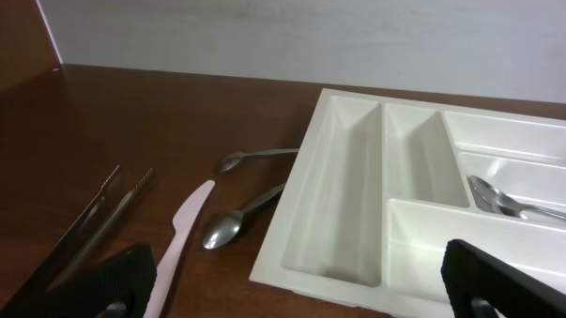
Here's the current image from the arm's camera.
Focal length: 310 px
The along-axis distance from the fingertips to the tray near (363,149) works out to 0.316 m.
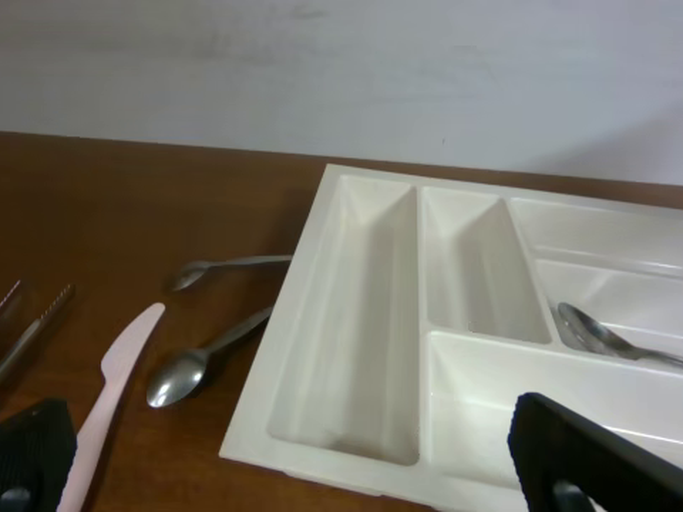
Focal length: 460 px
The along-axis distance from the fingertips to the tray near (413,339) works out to 0.176 m.
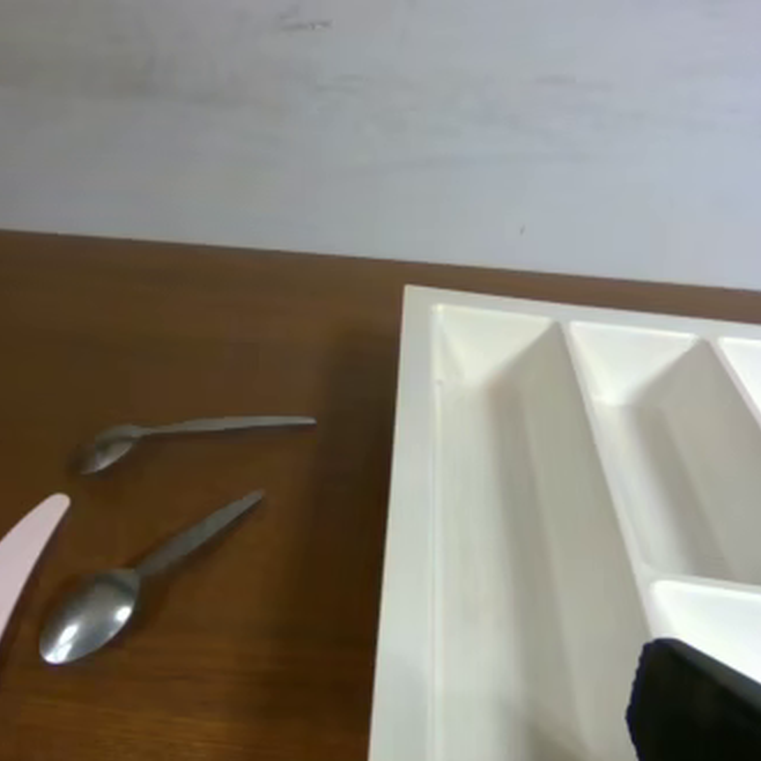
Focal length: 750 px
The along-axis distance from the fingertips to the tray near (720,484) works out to 0.255 m.
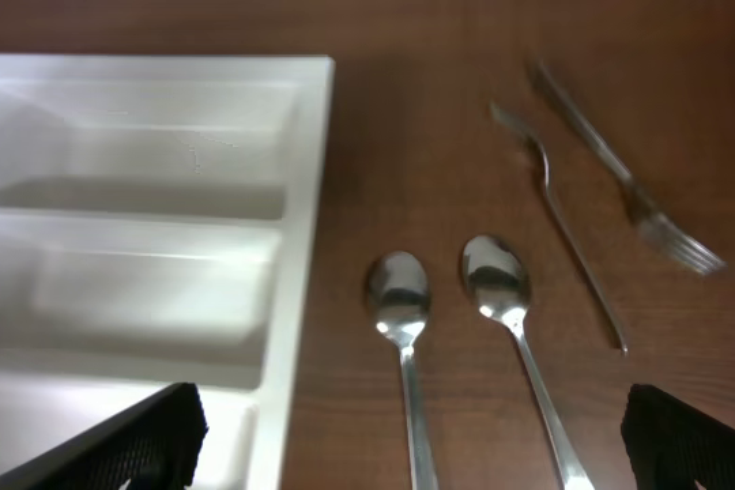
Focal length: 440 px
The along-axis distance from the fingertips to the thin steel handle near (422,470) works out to 0.123 m.
